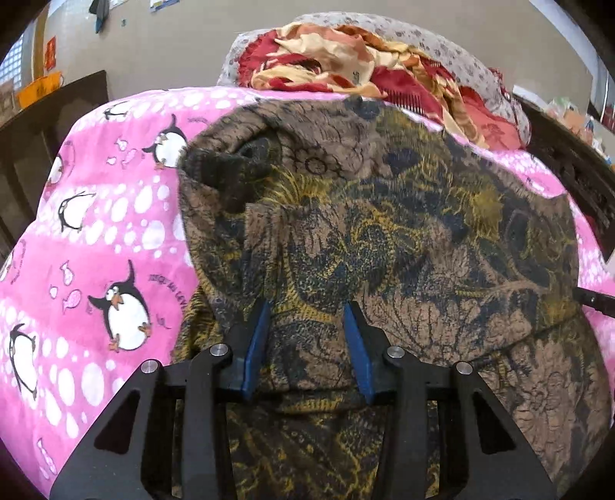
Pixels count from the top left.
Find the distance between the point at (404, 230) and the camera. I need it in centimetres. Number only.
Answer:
14.2
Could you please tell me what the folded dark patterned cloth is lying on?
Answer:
The pink penguin-print sheet
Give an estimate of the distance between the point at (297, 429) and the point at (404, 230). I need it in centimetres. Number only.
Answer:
12.8
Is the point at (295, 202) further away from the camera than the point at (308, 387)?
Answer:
Yes
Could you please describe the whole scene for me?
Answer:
A dark patterned cloth in black, brown and mustard tones lies folded on a pink sheet printed with penguins, with black gripper fingers with blue parts in front of it. Behind it is a crumpled red and gold cloth resting against a pale patterned item. Dark furniture edges and a plain wall are visible in the background.
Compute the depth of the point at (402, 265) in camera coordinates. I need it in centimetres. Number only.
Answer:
13.0
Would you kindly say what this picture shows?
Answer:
The picture shows a gripper in front of a folded, dark patterned cloth on a bed-like surface with a pink penguin-print cover.
